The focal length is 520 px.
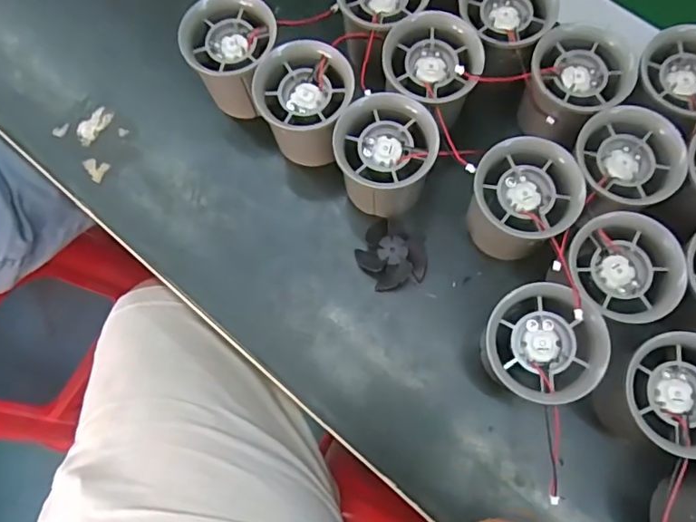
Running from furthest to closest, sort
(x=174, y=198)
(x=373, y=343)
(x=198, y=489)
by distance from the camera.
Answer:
(x=198, y=489) → (x=174, y=198) → (x=373, y=343)

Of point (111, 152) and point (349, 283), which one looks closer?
point (349, 283)

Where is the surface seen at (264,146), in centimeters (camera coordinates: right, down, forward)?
(-5.4, -7.4, 34.2)

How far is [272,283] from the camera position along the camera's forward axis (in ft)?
1.049

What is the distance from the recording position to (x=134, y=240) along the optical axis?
32.6cm

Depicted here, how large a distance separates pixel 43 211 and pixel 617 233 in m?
0.608

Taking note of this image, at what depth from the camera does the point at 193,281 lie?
31.9 centimetres

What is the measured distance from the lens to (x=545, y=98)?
0.294 metres

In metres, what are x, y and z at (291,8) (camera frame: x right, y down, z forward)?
(-0.040, -0.179, 0.373)

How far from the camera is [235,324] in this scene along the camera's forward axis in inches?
12.36

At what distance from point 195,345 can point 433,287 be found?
251mm

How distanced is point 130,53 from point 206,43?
0.287 feet

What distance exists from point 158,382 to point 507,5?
387 mm

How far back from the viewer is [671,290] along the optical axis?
0.831 feet

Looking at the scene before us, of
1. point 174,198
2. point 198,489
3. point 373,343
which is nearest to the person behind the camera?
point 373,343

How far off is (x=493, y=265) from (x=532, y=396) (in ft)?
0.288

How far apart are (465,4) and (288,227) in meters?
0.170

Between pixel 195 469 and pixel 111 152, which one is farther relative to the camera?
pixel 195 469

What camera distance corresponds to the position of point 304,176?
33.4cm

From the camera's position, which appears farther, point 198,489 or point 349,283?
point 198,489

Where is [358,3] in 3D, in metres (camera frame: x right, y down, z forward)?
(0.006, -0.155, 0.314)

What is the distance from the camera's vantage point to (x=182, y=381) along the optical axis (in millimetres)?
451

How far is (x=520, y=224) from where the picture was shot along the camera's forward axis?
27.3cm
